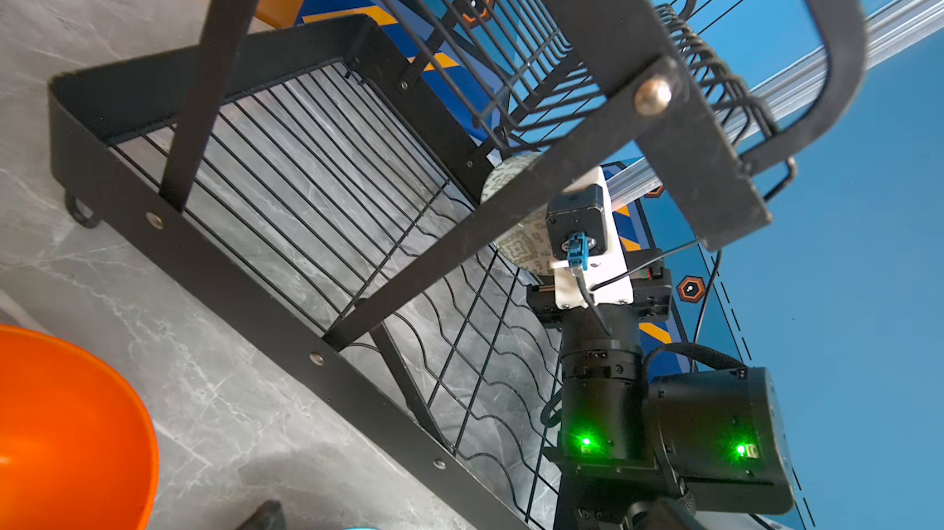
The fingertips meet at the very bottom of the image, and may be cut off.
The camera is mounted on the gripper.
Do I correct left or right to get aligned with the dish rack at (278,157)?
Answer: For alignment with the dish rack, the direction of travel is left.
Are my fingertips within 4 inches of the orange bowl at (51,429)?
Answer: No
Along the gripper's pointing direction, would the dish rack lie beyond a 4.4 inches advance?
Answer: Yes
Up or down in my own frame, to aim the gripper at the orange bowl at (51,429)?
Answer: To aim directly at the orange bowl at (51,429), the end effector must shift, in its own frame, down.
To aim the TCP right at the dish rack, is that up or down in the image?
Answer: In this camera frame, the fingers aim at the dish rack once they move up.
